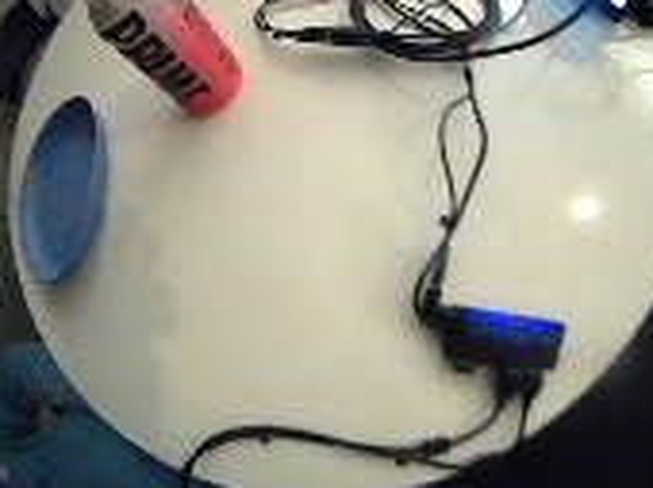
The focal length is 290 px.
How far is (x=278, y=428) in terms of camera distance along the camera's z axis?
0.209 meters

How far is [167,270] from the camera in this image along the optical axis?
0.260 m

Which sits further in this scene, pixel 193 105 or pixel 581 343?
pixel 193 105

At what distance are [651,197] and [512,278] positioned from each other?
0.532ft

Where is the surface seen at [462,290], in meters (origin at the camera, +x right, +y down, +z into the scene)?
(0.095, 0.036, 0.192)

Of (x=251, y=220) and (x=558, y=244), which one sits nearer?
(x=558, y=244)

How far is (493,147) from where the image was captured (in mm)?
194

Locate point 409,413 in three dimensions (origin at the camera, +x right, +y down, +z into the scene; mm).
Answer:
(53, 126, 194)

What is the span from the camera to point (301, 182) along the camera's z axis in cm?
23.4

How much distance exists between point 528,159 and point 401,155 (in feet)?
0.344

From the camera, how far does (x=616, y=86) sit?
0.161 meters

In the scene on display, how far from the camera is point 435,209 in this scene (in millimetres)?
203

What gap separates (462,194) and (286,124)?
161mm

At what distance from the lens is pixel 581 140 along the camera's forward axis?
0.172 m

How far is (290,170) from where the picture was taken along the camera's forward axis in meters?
0.238

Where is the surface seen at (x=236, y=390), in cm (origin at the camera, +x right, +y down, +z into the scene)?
(-7.8, 12.0, 23.1)

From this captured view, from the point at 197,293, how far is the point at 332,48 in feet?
0.836

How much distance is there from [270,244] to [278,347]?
0.080 meters

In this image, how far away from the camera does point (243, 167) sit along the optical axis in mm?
250

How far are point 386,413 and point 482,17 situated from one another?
369 millimetres

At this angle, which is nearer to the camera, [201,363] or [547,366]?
[547,366]
